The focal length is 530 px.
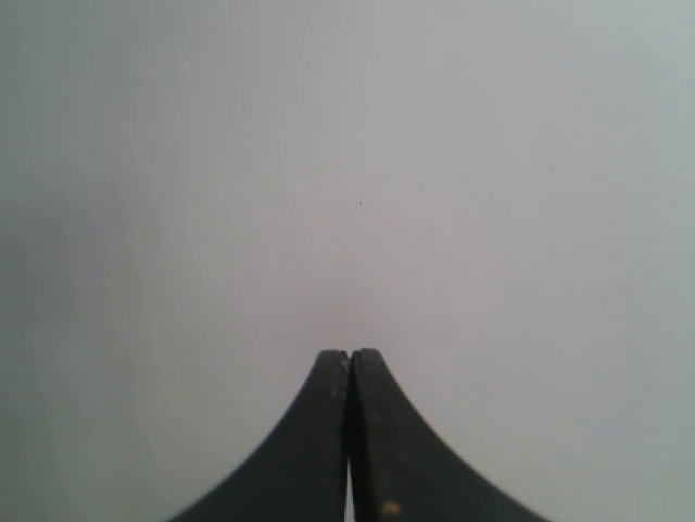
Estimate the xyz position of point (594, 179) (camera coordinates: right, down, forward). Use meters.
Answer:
(0.191, -0.044, 0.413)

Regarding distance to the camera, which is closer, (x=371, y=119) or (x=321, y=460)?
(x=321, y=460)

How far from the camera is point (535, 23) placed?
412mm

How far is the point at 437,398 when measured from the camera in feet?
1.38

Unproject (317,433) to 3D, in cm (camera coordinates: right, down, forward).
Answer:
(-0.4, 3.0, 8.2)

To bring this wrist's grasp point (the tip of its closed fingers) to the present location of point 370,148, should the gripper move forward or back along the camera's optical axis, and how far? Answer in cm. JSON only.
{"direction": "forward", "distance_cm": 30.2}

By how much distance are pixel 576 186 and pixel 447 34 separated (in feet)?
0.50

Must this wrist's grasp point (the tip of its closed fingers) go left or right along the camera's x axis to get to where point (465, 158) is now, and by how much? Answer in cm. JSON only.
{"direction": "right", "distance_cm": 9.2}

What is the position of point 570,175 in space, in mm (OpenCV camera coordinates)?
(173, -48, 415)

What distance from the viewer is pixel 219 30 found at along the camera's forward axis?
42.1 cm

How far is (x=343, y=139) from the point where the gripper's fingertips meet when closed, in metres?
0.32

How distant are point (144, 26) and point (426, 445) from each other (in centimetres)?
43.1

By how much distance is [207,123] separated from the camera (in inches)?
16.73

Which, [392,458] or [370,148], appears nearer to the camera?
[392,458]

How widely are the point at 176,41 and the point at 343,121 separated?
0.14 metres

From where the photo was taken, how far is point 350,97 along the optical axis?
0.42 meters

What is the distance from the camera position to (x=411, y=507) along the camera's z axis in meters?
0.06

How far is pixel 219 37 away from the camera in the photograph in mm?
421

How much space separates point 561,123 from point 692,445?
10.36 inches

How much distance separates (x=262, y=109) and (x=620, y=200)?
0.28 meters

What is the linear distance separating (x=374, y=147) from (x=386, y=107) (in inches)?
1.27

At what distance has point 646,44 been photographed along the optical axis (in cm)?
40.6

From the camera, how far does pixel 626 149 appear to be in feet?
1.35

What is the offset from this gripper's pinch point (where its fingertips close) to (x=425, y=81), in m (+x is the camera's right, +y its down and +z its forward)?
(0.060, -0.155, 0.296)

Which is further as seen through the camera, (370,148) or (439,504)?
(370,148)
